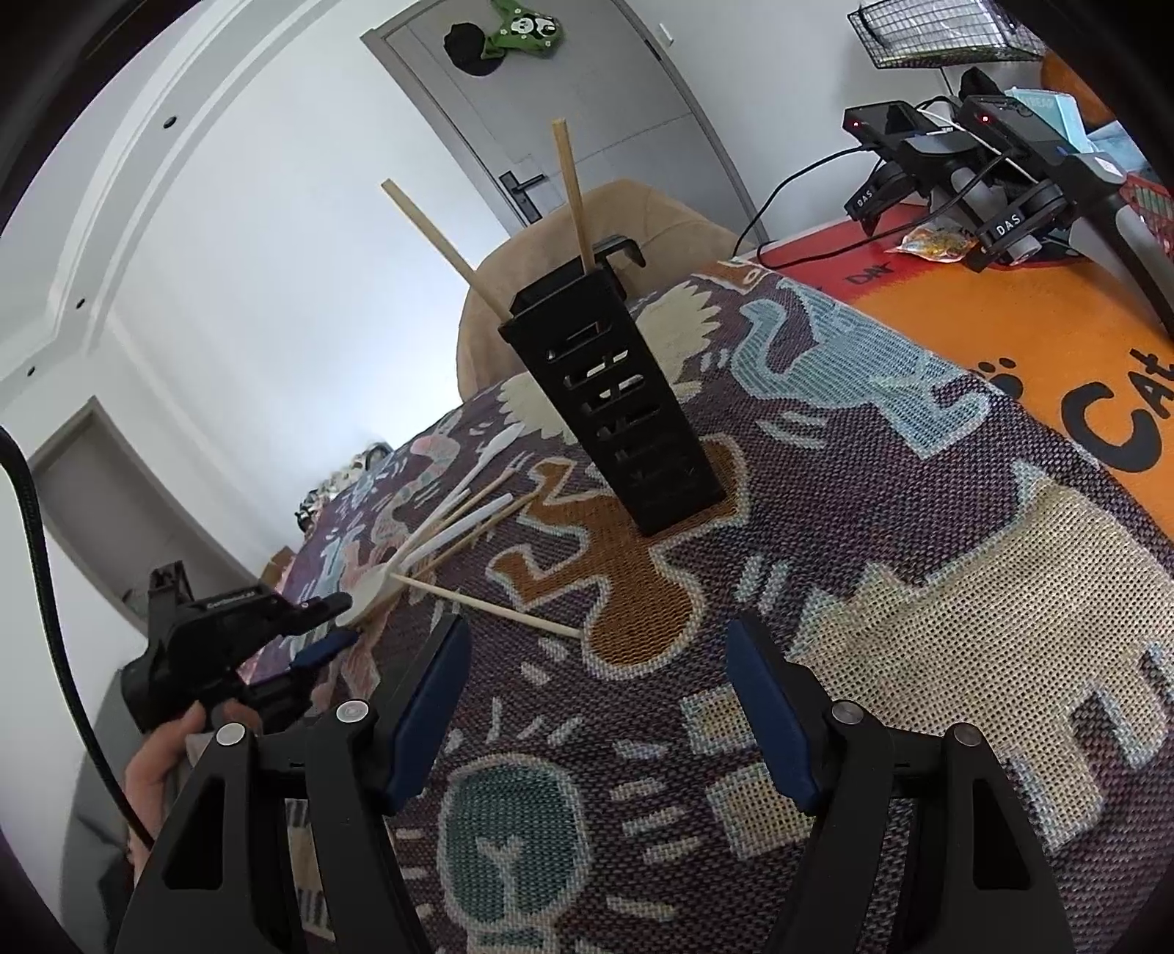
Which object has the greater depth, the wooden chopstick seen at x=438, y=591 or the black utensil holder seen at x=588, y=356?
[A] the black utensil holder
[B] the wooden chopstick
[B]
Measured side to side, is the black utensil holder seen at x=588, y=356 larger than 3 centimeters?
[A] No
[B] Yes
[B]
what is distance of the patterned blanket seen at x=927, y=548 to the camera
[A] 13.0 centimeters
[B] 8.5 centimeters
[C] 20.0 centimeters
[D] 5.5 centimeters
[A]
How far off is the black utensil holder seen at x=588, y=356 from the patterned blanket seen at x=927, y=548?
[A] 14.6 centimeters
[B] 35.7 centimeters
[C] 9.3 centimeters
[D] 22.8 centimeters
[A]
